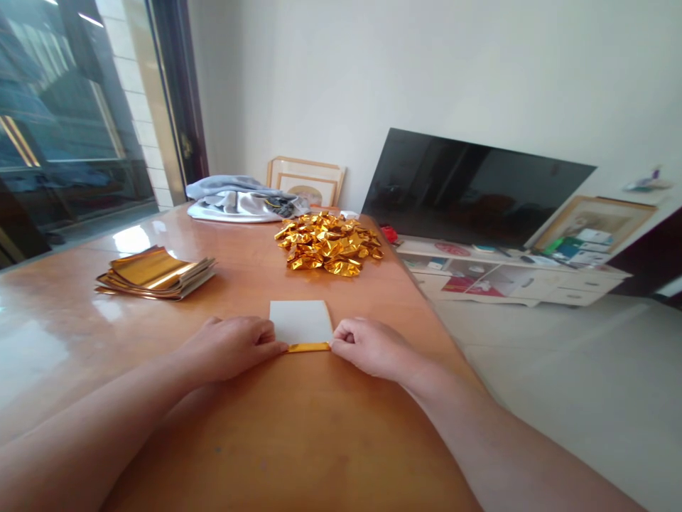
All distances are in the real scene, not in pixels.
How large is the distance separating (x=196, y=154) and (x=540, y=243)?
2.496 metres

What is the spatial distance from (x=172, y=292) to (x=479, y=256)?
5.669 feet

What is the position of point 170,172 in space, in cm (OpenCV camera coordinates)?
(-91.1, -59.0, 119.9)

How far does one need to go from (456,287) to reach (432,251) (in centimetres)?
48.1

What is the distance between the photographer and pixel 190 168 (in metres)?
1.195

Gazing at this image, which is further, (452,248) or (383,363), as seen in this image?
(452,248)

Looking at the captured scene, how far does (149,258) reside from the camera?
0.425 metres

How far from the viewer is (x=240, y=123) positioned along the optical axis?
1315 millimetres

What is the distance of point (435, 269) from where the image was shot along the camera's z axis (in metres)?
1.625

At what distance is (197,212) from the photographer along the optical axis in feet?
2.586

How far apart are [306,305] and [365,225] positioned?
782 millimetres

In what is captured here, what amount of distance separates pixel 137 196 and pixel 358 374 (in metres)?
1.920

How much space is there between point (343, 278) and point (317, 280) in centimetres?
6.8

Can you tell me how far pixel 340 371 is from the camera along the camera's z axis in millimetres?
301

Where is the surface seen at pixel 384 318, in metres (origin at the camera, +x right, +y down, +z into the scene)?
(0.080, 0.155, 0.419)

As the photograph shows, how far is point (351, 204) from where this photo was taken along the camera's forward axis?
1518mm

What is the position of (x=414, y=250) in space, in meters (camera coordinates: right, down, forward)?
(0.486, -0.049, 1.527)

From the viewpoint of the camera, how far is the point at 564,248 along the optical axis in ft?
6.271

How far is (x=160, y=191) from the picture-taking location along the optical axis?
1.338m
